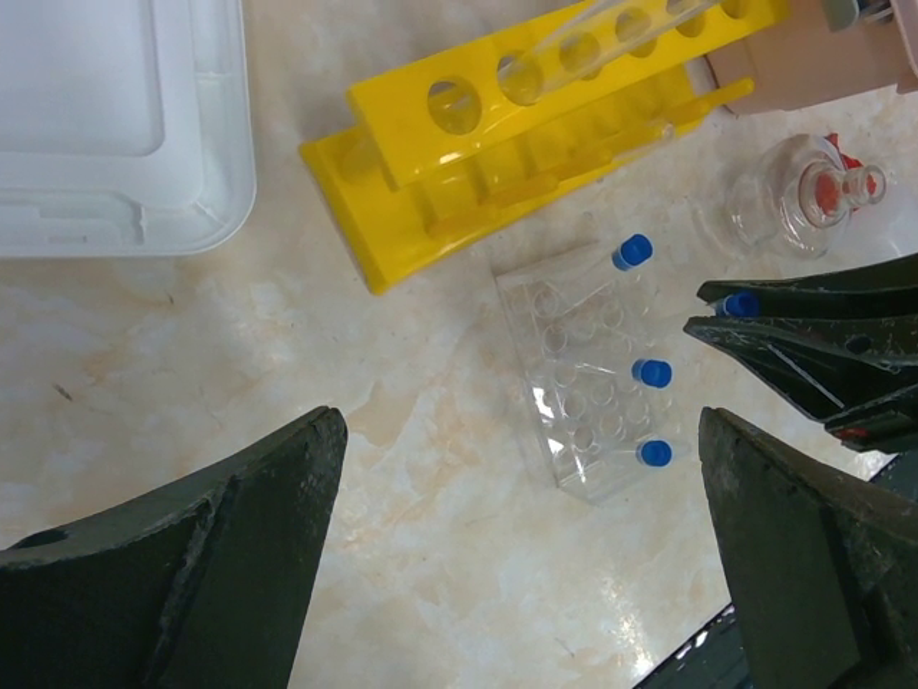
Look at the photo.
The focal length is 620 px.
Q: Seen in the photo, is the white lid located at (105, 165) positioned left or right of the blue cap located at (654, 451)?
A: left
Q: Would advancing the gripper 3.1 inches along its pointing direction leave the fingertips short of the point level with the white lid located at (105, 165)?
A: yes
Q: Picture-wise, is the blue cap located at (654, 451) up or down from the white lid located at (105, 165)?
A: down
